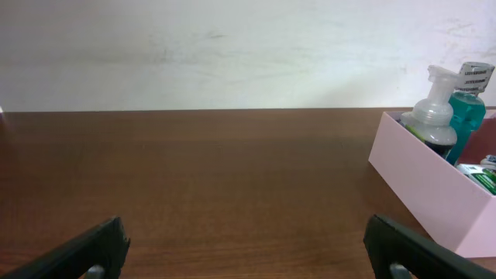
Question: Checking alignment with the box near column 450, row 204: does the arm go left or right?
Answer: Right

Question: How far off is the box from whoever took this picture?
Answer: 27.2cm

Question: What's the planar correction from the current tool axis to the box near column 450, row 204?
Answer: Right: 22.1cm, down: 11.1cm

